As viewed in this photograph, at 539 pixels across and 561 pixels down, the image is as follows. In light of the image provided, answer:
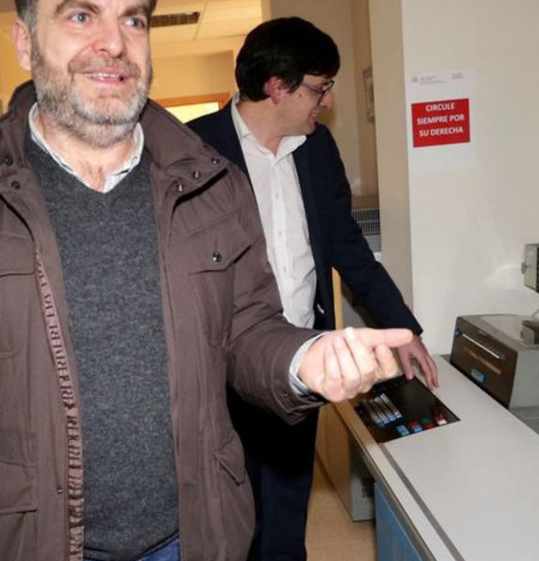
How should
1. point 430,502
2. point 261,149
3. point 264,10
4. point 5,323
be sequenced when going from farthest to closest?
point 264,10 > point 261,149 > point 430,502 > point 5,323

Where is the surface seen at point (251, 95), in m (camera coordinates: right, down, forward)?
(-0.05, -0.49, 2.31)

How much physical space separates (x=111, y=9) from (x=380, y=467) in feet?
3.51

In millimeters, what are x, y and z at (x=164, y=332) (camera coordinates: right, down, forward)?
(-151, 76, 1175)

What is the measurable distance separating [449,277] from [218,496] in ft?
4.81

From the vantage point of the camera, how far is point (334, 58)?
2301mm

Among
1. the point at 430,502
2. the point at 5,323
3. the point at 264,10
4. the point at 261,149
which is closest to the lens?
the point at 5,323

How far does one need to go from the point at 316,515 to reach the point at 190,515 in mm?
2341

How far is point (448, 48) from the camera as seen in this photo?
96.4 inches

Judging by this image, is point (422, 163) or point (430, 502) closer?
point (430, 502)

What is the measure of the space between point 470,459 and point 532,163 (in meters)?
1.13

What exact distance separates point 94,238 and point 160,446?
1.03 ft

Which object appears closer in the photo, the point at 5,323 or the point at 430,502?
the point at 5,323

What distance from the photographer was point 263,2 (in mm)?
5524

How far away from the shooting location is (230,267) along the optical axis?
1.30 m

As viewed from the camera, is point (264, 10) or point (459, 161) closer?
point (459, 161)

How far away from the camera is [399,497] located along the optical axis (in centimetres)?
160

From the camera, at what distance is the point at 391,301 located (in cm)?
237

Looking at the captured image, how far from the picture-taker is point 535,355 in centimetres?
196

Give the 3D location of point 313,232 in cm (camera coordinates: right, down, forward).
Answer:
(12, -13, 238)

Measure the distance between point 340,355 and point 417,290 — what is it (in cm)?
147

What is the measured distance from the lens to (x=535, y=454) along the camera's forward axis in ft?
5.47

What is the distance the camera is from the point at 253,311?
4.42ft
